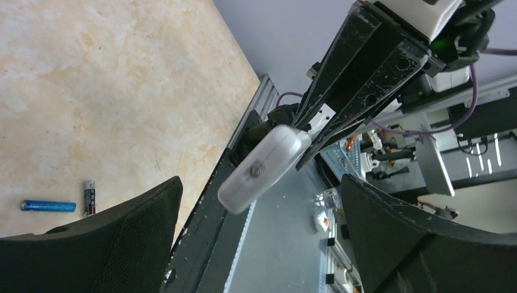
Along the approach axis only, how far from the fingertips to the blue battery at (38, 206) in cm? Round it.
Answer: 4
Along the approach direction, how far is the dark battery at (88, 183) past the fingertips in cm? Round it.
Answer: 8
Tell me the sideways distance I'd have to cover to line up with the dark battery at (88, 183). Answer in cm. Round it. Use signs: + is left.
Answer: 20
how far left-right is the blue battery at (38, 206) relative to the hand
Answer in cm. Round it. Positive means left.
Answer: 21
